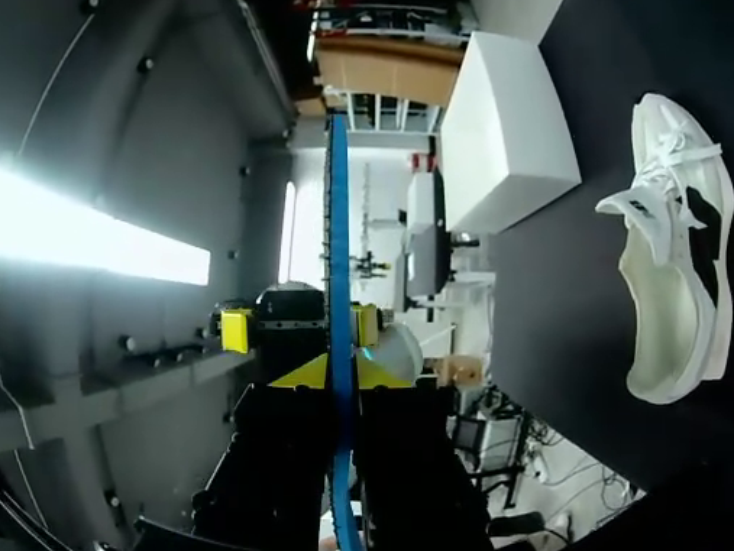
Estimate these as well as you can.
> What is the distance between the camera and the point at (546,197)?
0.46 meters
> Can you estimate how far the point at (293,182) is from the point at (546,197)?
4.93 meters
> Check which of the point at (430,289) and the point at (285,184) is farther from the camera.
the point at (285,184)
> Distance of the point at (241,47) from camera < 2 meters?
no
> Looking at this photo, what's the depth of the point at (293,182)?
4.91 meters
> Can you tell how far the point at (83,184) is from the camera?
1.46 meters
> Where along the depth axis is the point at (310,6), counting from the camera?
2.24 meters
